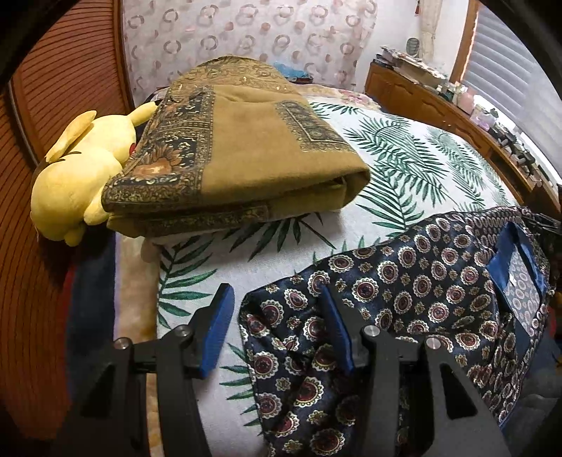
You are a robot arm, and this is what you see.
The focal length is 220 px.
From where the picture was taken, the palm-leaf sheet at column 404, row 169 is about 22.4 centimetres away.
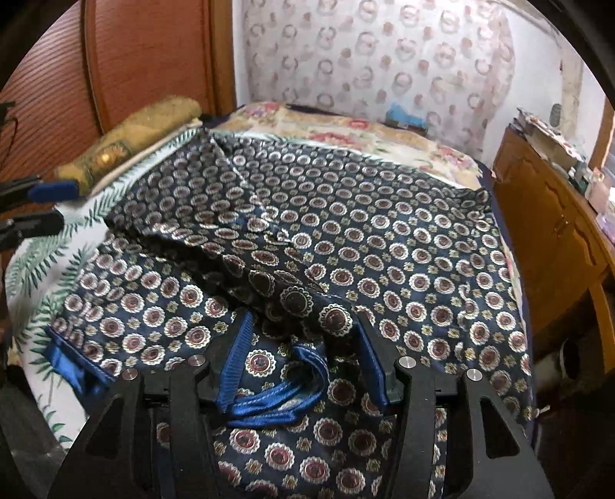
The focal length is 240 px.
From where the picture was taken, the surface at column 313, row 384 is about 11.1 centimetres away.
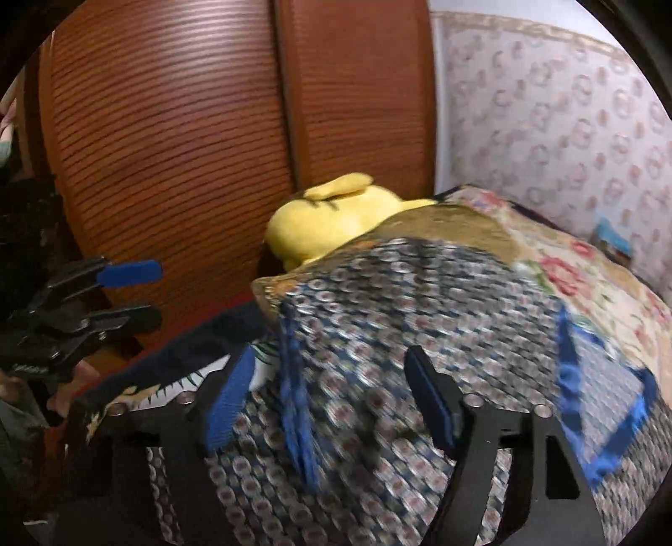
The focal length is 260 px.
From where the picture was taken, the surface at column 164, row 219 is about 56.6 centimetres away.
